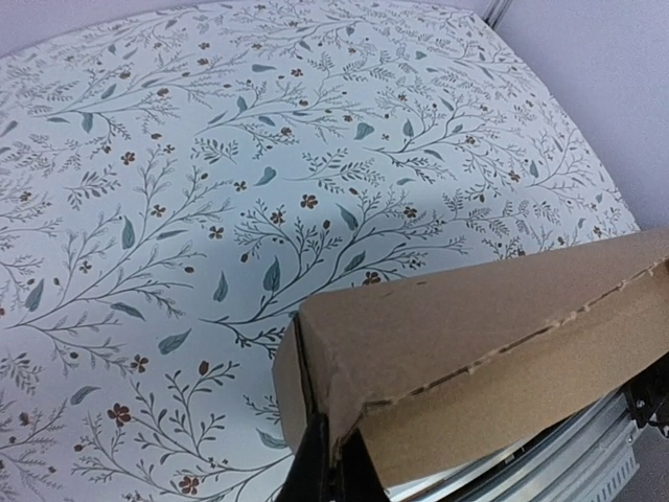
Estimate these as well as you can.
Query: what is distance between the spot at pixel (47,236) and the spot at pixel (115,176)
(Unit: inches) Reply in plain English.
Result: About 4 inches apart.
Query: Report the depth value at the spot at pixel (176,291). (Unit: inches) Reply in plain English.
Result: About 11 inches.
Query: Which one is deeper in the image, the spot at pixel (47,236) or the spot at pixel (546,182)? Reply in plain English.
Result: The spot at pixel (546,182), I'd say.
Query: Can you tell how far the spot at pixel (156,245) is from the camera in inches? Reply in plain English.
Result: 12 inches.
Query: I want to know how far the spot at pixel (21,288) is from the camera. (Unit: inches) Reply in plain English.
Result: I'd estimate 10 inches.
